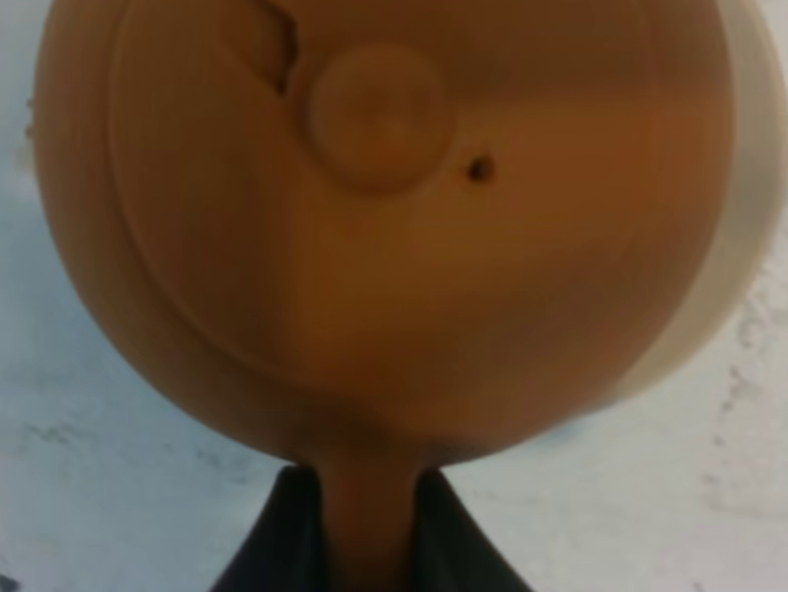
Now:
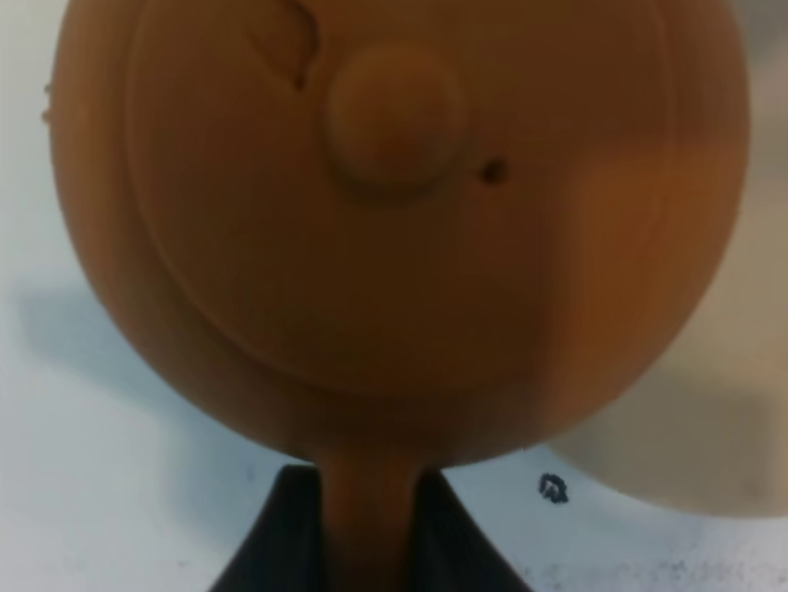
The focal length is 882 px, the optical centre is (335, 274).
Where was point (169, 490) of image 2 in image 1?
out of view
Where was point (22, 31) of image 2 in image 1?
out of view
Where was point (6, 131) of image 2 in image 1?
out of view
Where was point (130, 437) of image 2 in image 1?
out of view
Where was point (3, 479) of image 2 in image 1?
out of view
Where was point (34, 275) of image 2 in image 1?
out of view
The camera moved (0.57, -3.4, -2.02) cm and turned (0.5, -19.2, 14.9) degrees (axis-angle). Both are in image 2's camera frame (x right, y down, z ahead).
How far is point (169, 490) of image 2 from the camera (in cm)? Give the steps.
Match in image 1: out of view, so can't triangulate
Depth by eye ≈ 27.6 cm
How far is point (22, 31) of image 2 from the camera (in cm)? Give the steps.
Match in image 1: out of view, so can't triangulate
Depth by eye ≈ 24.4 cm
